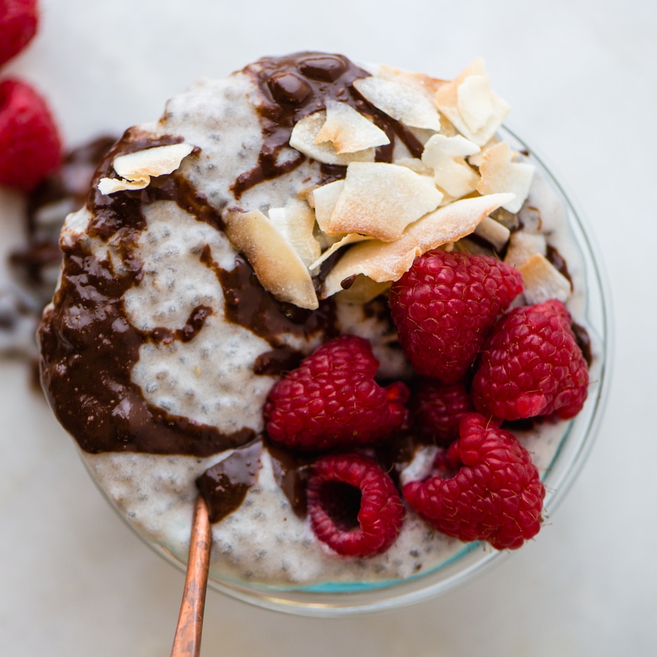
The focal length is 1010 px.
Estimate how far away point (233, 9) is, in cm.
21.6
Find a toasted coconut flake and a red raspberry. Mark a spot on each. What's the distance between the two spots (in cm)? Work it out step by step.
Toasted coconut flake: pixel (412, 242), depth ≈ 16.4 cm
Red raspberry: pixel (334, 399), depth ≈ 16.0 cm
Difference across the image ≈ 2.8 cm
Depth difference = 16.4 - 16.0 = 0.4 cm
Distance = sqrt(difference across the image^2 + depth difference^2) = sqrt(2.8^2 + 0.4^2) = 2.8 cm
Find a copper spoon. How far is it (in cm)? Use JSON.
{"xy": [194, 587], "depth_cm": 15.7}
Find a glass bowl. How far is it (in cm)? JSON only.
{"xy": [473, 551], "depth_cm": 18.2}
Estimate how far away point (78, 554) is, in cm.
20.8
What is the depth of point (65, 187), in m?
0.21
